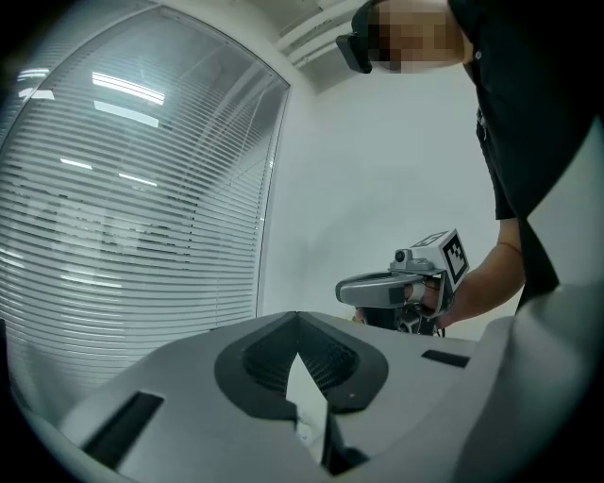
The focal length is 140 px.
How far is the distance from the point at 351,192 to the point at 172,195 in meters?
0.749

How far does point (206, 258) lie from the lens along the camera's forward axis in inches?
17.06

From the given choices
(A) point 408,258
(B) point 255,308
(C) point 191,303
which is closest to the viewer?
(A) point 408,258

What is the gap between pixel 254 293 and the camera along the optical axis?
1.877 ft

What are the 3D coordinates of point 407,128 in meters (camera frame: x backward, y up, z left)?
(-0.539, 0.613, -0.566)

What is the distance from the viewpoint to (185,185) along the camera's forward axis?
1.225 feet

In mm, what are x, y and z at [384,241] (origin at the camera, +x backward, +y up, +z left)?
(-569, 5, -359)

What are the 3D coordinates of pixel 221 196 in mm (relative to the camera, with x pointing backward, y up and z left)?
(-474, 169, 299)

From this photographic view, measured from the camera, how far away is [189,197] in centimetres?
38.7

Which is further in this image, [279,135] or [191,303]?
[279,135]

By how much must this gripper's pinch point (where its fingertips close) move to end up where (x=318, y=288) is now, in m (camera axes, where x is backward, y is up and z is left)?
(-0.598, -0.183, -0.077)

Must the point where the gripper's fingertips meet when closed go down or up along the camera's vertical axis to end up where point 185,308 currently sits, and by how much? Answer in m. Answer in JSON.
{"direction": "down", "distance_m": 0.162}

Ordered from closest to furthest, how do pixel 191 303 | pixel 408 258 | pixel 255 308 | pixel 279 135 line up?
pixel 408 258
pixel 191 303
pixel 255 308
pixel 279 135

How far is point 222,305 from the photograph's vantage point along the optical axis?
464 millimetres

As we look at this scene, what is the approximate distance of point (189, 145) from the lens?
0.364m

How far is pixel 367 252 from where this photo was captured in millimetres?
603

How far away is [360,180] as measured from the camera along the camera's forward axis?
0.662 meters

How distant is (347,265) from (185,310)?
2.191 ft

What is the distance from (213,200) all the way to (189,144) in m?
0.227

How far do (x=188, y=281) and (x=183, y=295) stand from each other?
4.9 cm

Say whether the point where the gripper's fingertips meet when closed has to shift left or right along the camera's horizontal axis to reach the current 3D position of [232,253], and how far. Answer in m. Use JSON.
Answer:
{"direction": "left", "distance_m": 0.272}

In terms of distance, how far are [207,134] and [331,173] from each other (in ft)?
2.103

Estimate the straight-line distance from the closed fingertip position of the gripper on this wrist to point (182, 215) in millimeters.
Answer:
490

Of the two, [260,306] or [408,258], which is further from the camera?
[260,306]

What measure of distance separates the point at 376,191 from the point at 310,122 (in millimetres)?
799

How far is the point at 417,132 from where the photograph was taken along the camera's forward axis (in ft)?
1.665

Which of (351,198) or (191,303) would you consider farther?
(351,198)
